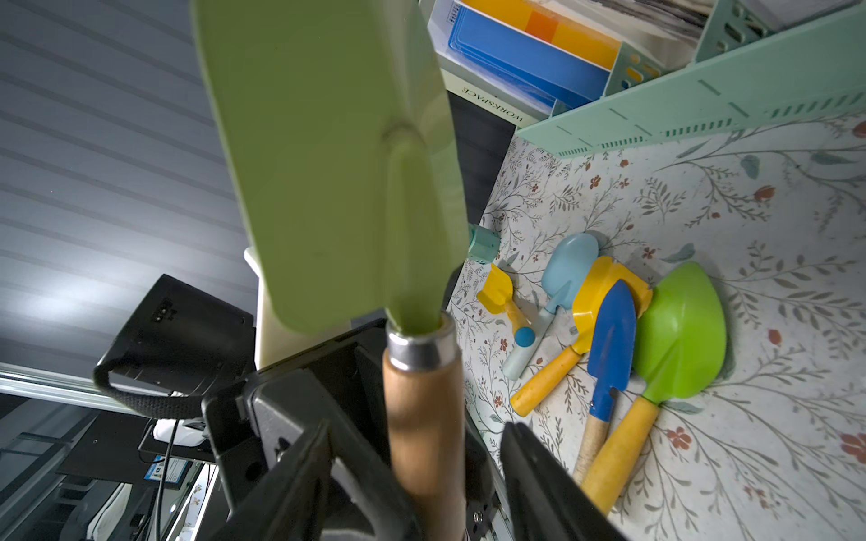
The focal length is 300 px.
**How far apart are the fingertips and the shovel at pixel (x=575, y=252)?
Options: 343 millimeters | 227 millimeters**
343 millimeters

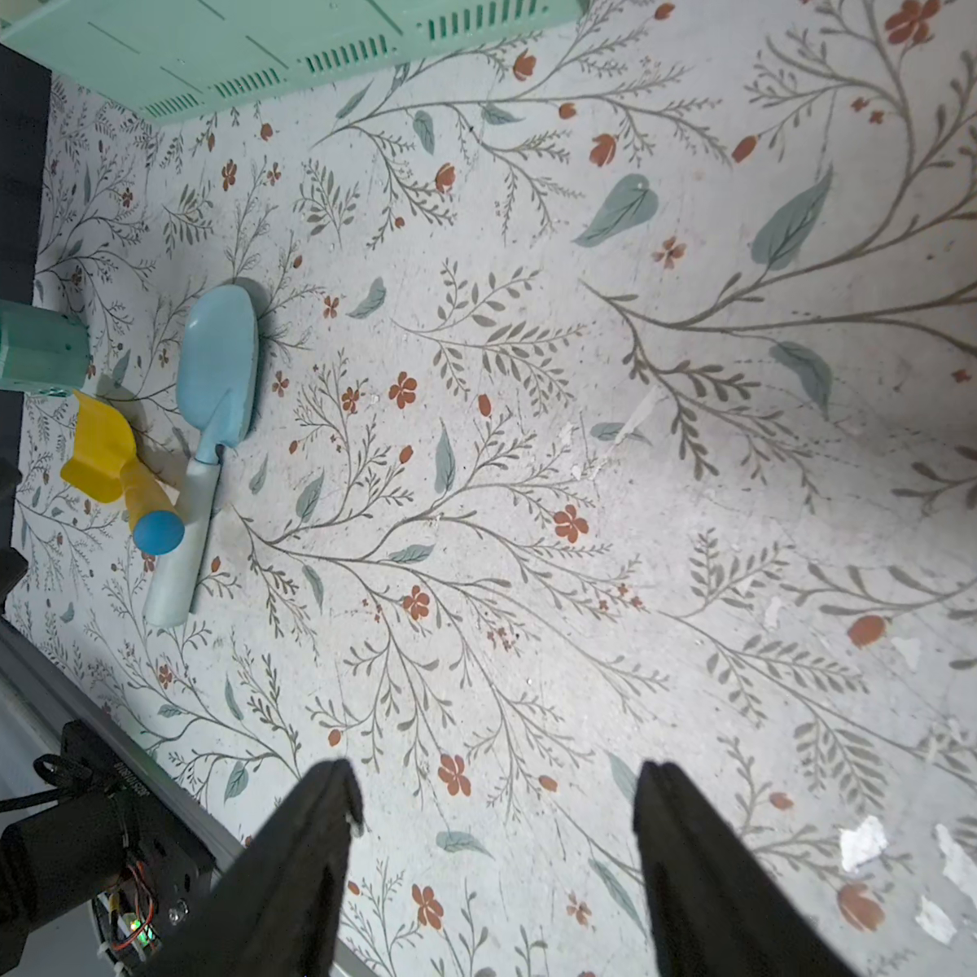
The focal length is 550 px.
**How far apart are the fingertips and the yellow shovel?
Options: 767 millimeters | 251 millimeters | 439 millimeters**
439 millimeters

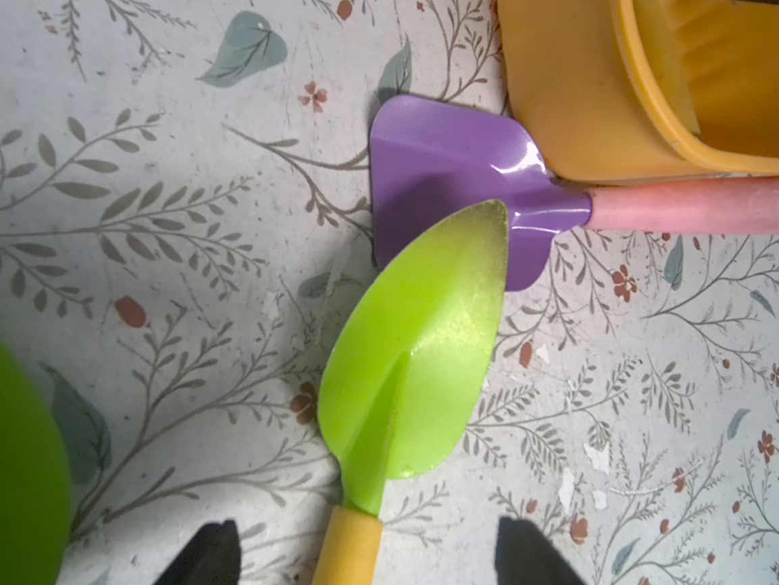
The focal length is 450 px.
**How far apart are the fingertips and the pink handle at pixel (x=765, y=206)?
Options: 431 millimeters | 218 millimeters**
218 millimeters

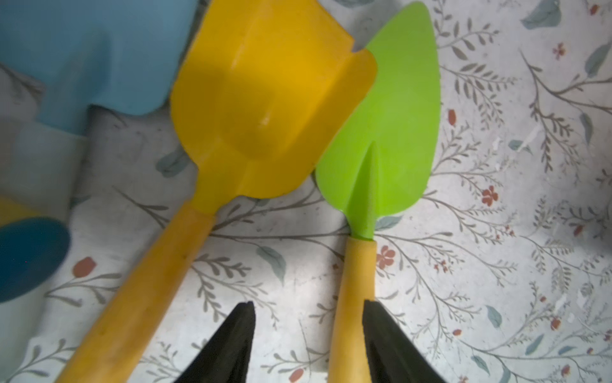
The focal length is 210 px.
**How far apart are the fingertips and the shovel at pixel (x=375, y=165)?
Options: 349 millimeters | 80 millimeters | 38 millimeters | 167 millimeters**
80 millimeters

